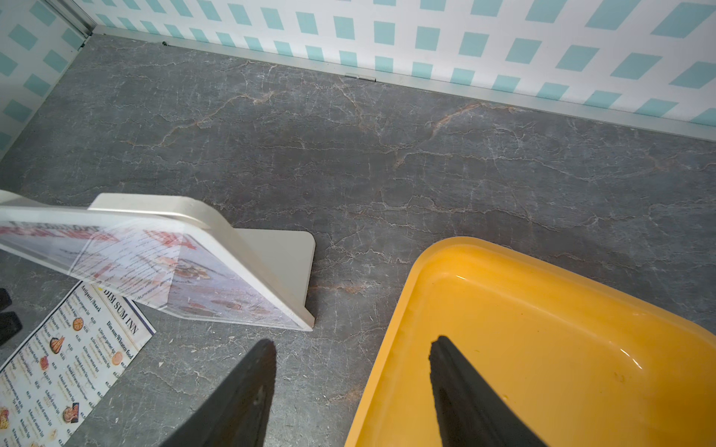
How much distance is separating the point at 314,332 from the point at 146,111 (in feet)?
1.443

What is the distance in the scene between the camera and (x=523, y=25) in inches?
11.81

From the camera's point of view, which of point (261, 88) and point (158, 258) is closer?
point (158, 258)

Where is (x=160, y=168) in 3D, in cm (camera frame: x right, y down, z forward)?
(-29.3, -6.9, 38.3)

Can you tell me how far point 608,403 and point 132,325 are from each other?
52.0 cm

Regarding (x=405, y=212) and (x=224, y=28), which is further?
(x=224, y=28)

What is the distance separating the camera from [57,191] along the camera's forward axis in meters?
0.393

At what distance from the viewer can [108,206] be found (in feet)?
0.395

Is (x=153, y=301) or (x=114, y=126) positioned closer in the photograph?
(x=153, y=301)

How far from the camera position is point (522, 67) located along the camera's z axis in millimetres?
342

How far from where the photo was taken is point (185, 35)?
0.490 metres

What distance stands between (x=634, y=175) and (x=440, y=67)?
273 mm

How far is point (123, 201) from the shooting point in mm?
121

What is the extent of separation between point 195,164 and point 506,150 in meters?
0.440

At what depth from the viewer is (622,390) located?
9.16 inches

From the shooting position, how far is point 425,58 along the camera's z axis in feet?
1.232

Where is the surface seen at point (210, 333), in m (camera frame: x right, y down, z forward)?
(-0.170, 0.131, 0.300)

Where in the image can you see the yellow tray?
[387,368]
